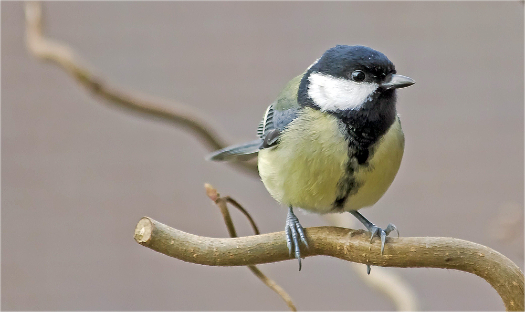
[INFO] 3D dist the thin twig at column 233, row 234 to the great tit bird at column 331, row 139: 1.7 inches
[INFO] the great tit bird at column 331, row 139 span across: 1.8 inches
